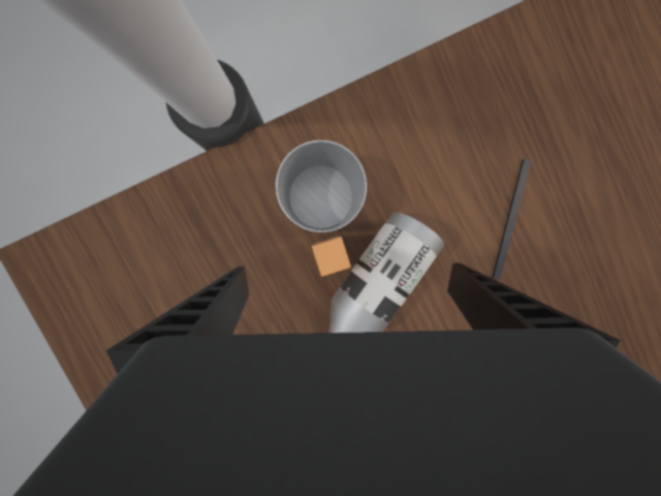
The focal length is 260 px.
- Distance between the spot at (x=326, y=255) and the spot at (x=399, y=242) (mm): 77
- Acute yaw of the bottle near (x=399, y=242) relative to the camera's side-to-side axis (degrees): 55
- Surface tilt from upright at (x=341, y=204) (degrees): 90
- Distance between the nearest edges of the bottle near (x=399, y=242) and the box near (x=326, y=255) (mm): 12
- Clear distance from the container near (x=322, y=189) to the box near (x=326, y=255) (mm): 7
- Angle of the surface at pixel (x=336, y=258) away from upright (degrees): 90
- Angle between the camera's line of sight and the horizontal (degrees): 86
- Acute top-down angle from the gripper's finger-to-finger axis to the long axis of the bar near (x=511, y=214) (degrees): 76
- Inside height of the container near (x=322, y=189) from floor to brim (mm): 65
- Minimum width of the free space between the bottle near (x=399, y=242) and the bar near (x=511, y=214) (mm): 92
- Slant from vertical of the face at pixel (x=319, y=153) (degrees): 3
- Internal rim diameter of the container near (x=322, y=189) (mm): 82
